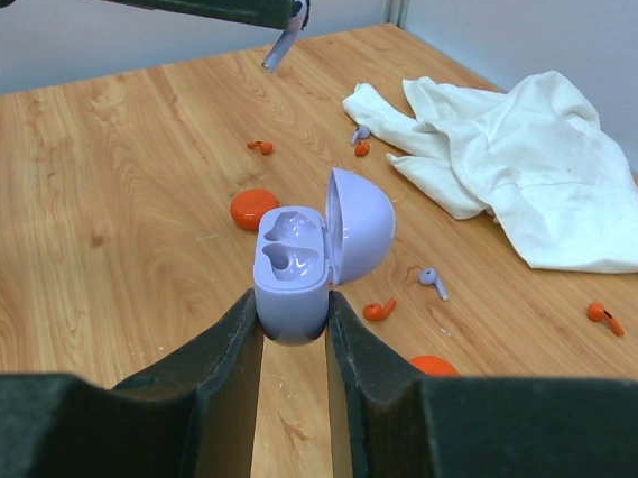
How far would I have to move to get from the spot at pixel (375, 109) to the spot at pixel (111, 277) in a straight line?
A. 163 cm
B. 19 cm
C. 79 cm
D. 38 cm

D

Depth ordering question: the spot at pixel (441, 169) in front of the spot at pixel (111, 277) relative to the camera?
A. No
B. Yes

A

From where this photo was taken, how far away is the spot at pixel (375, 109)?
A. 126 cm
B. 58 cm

B

